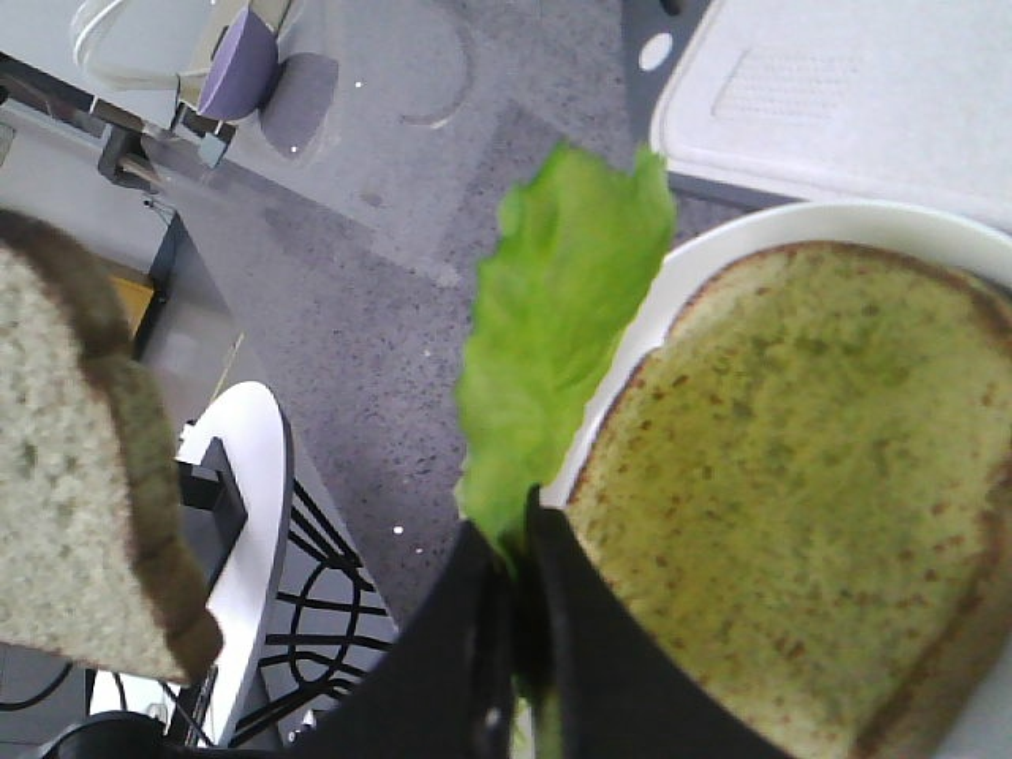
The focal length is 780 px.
Q: Can the hand, opened 0.04 metres, get around the lettuce at (x=589, y=230)?
A: yes
Q: What's nearer the camera in this picture, the lettuce at (x=589, y=230) or the plate at (x=925, y=233)?
A: the lettuce
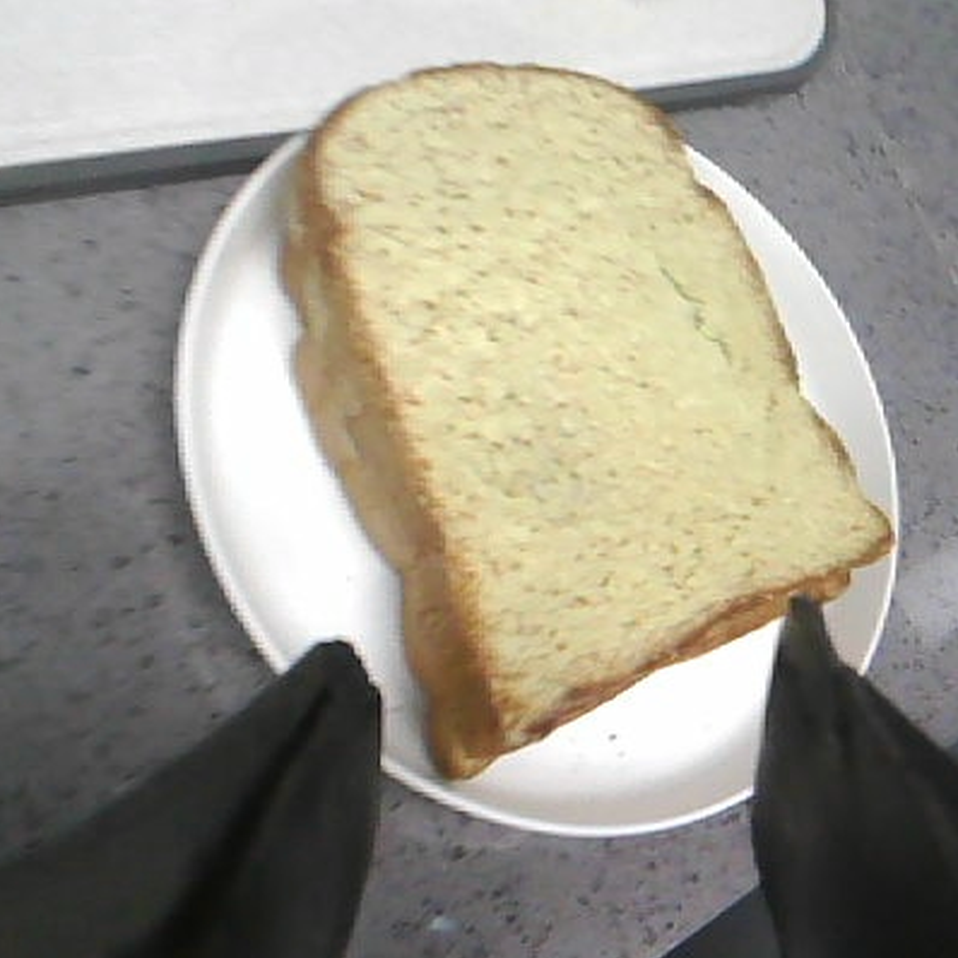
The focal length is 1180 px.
Q: Can the hand, opened 0.2 metres, get around the bread at (x=566, y=429)?
A: yes
